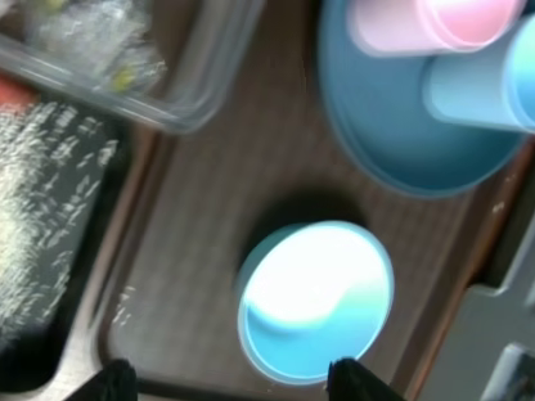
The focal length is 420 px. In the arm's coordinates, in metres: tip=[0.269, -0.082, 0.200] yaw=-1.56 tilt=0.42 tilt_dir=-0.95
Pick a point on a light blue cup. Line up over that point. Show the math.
Light blue cup: at (499, 85)
Where the gripper would land: (124, 218)
Offset right in the picture ≈ 0.223 m
Offset up in the picture ≈ 0.088 m
Picture right, in the arm's axes = (cos(yaw), sin(yaw)) = (cos(-1.56), sin(-1.56)) = (0.011, -1.000)
Picture up, in the arm's axes = (-sin(yaw), cos(yaw)) = (1.000, 0.011)
Move = offset right * picture right + offset up * picture up = 0.223 * (0.011, -1.000) + 0.088 * (1.000, 0.011) = (0.090, -0.222) m
Target = tip + move = (0.269, -0.082) + (0.090, -0.222) = (0.359, -0.304) m
Distance to move = sqrt(0.090^2 + (-0.222)^2) = 0.240 m
Already lined up (within 0.02 m)? 0.240 >= 0.02, so no
